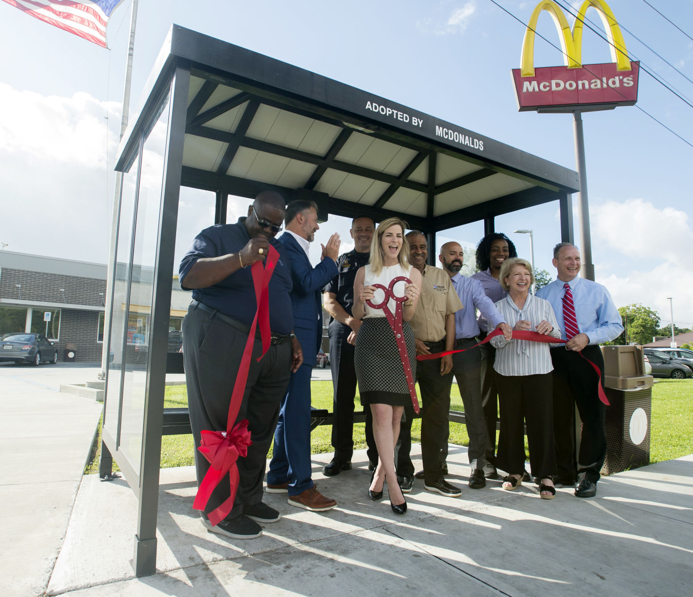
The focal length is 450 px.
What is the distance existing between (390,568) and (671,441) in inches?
226

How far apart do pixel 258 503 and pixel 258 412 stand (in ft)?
1.90

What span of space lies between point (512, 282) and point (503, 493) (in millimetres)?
1697

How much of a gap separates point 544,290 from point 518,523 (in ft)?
6.59

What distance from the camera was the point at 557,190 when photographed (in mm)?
4496

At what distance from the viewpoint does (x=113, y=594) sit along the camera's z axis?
1.93m

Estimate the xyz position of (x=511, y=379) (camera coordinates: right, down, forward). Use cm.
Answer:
(135, 67, 367)

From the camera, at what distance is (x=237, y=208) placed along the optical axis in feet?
15.2

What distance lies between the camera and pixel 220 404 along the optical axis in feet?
8.14

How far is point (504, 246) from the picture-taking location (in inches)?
175

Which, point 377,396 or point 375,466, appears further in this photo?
point 375,466

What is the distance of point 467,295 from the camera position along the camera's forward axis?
3873mm

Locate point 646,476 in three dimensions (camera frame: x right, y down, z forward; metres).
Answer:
(2.77, 1.65, 4.14)

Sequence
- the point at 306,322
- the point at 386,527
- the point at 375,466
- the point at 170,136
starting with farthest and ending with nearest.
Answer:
1. the point at 375,466
2. the point at 306,322
3. the point at 386,527
4. the point at 170,136

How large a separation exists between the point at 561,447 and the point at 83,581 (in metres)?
3.46

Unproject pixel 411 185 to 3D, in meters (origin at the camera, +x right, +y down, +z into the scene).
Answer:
(0.78, -1.35, 5.37)

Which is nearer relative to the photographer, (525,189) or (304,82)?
(304,82)

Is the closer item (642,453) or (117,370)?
(117,370)

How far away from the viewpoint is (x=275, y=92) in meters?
2.63

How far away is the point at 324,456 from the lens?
4.74m

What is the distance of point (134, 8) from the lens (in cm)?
1044

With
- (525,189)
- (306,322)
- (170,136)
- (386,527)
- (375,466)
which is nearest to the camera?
(170,136)

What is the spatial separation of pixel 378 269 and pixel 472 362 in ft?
3.90
